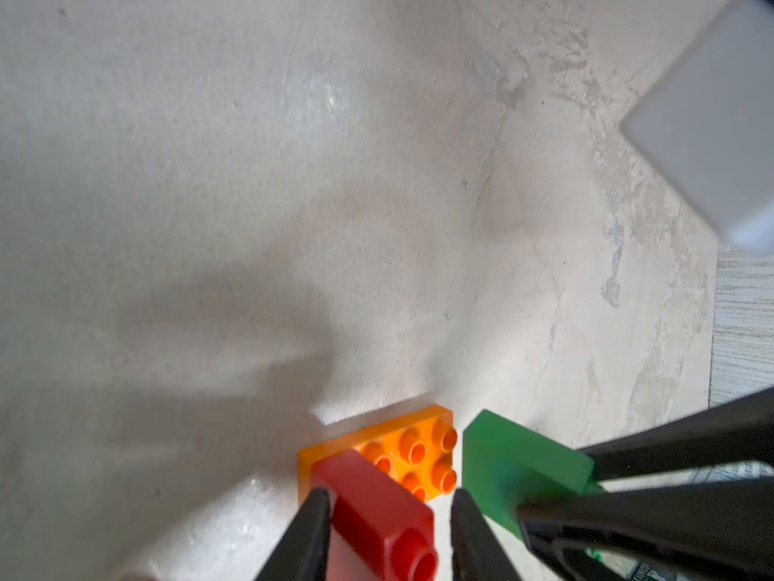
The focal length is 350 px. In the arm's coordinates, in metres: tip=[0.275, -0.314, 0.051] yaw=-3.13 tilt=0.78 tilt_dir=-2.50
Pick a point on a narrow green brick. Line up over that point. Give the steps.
Narrow green brick: pixel (516, 467)
Spot straight below the gripper: (393, 507)
Gap right in the image: about 0.043 m
Gap up in the image: about 0.001 m
Image right, in the arm's axes = (cos(yaw), sin(yaw)) = (cos(-3.13), sin(-3.13)) = (-1.000, -0.012)
Image up, in the arm's axes = (-sin(yaw), cos(yaw)) = (0.012, -1.000)
Move = gap right * image right + gap up * image up = 0.043 * (-1.000, -0.012) + 0.001 * (0.012, -1.000) = (-0.043, -0.002) m
Target = tip + move = (0.275, -0.314) + (-0.043, -0.002) = (0.232, -0.316) m
Distance to move = sqrt((-0.043)^2 + (-0.002)^2) = 0.043 m
Lined up already (within 0.02 m)? 0.043 >= 0.02, so no
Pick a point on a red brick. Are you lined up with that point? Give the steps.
Red brick: pixel (380, 527)
Spot straight below the gripper: (393, 507)
Gap right in the image: about -0.011 m
Gap up in the image: about 0.004 m
Image right, in the arm's axes = (cos(yaw), sin(yaw)) = (cos(-3.13), sin(-3.13)) = (-1.000, -0.012)
Image up, in the arm's axes = (-sin(yaw), cos(yaw)) = (0.012, -1.000)
Move = gap right * image right + gap up * image up = -0.011 * (-1.000, -0.012) + 0.004 * (0.012, -1.000) = (0.011, -0.004) m
Target = tip + move = (0.275, -0.314) + (0.011, -0.004) = (0.286, -0.318) m
Distance to move = sqrt(0.011^2 + (-0.004)^2) = 0.012 m
Lined up (within 0.02 m)? 0.012 < 0.02, so yes
